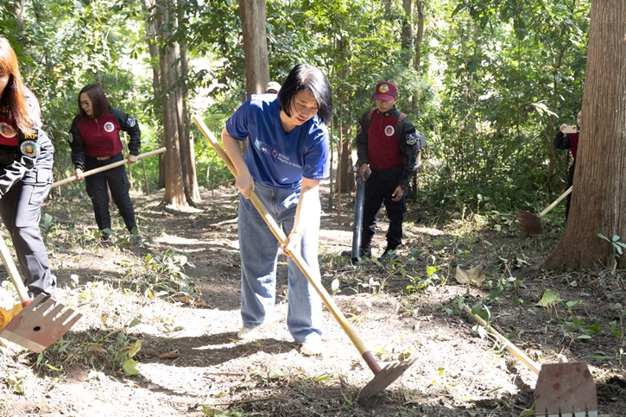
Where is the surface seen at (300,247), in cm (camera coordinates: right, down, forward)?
(-8, 23, 321)

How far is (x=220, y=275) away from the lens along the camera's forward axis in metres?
5.73

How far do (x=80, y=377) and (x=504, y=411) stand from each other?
232cm

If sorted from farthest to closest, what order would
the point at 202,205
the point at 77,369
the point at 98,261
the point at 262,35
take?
the point at 202,205 → the point at 262,35 → the point at 98,261 → the point at 77,369

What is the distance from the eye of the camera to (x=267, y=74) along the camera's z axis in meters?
6.66

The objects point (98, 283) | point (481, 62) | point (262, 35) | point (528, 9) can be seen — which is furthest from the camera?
point (481, 62)

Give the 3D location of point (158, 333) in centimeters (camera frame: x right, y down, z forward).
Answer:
(-109, 88, 382)

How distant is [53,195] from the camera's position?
475 inches

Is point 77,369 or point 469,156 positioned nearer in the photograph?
point 77,369

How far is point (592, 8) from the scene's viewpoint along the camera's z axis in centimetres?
468

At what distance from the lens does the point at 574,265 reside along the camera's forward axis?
15.7 feet

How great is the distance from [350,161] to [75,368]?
9884 millimetres

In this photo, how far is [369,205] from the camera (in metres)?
5.87

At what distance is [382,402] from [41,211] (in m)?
8.16

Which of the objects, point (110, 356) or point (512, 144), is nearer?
point (110, 356)

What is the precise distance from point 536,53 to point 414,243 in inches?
231

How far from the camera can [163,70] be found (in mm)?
10906

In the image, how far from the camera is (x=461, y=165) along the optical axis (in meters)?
9.66

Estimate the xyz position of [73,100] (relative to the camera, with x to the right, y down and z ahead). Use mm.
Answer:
(-6481, -2925, 14719)

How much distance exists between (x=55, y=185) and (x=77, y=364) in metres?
2.61

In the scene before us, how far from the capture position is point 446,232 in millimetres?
8141

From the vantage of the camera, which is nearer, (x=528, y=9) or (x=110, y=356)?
(x=110, y=356)

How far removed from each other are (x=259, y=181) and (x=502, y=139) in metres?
7.16
